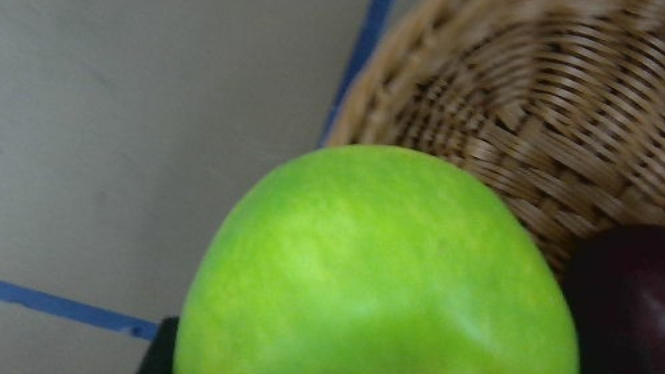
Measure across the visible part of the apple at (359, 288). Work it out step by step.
Real size ≈ 9.0 cm
Edge pixels: (190, 288), (559, 288)
Apparent size = 559 - 190 = 369 px
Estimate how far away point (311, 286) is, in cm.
13.7
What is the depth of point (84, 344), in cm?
30.2
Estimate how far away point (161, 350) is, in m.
0.131
